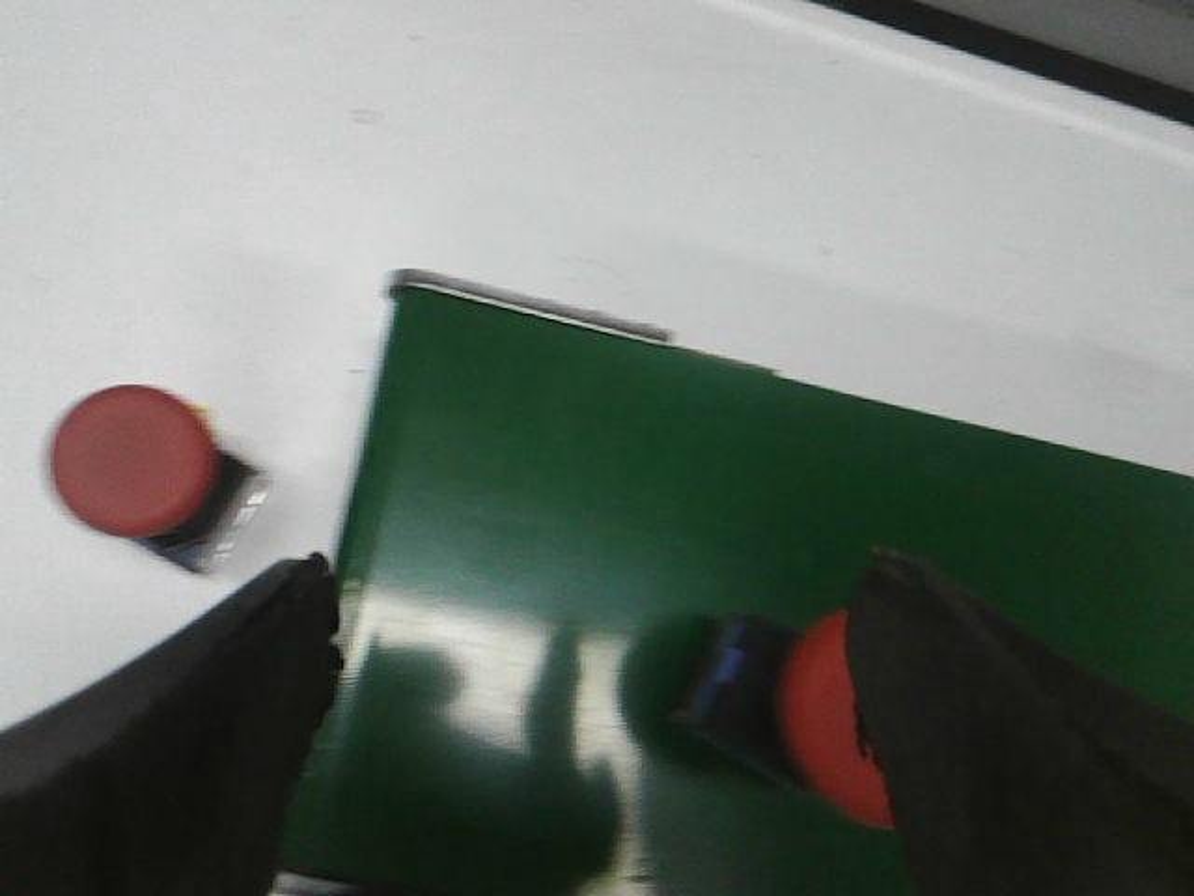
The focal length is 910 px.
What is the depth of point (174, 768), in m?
0.079
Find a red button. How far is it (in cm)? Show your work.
Pixel: (135, 458)
Endpoints: (60, 424), (205, 497)
Size in the image = √((205 − 60)² + (497 − 424)²) = 162 px
True size ≈ 3.8 cm
Depth = focal length × true size / size in the image = 910 × 3.8 / 162 = 21.3 cm
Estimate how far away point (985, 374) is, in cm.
35.9
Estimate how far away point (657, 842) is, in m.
0.225
